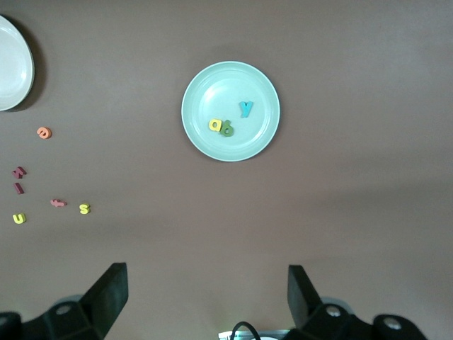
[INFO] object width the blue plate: 19.8 cm
